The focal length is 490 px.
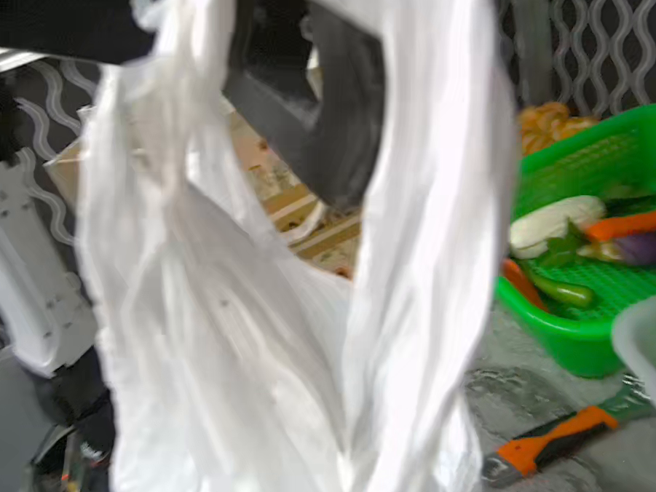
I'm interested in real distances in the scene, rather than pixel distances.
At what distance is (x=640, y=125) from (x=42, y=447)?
2.708 ft

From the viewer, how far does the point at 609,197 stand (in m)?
0.62

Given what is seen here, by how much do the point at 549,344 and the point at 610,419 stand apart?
0.07 meters

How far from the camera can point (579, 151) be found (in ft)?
2.01

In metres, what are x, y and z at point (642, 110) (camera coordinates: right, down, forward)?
(0.414, -0.168, 0.613)

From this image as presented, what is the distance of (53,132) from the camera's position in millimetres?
698

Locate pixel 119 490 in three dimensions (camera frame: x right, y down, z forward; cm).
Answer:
(-3.8, 4.1, 9.4)

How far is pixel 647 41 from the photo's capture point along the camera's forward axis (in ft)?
2.06

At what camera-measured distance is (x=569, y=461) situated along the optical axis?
0.41m

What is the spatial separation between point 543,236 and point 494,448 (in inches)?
9.58

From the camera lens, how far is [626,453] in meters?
0.41

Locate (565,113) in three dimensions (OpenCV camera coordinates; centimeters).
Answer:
(39.8, -20.9, 78.8)

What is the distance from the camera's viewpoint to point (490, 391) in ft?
1.60

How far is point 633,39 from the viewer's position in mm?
647

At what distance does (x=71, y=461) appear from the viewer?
1.838ft
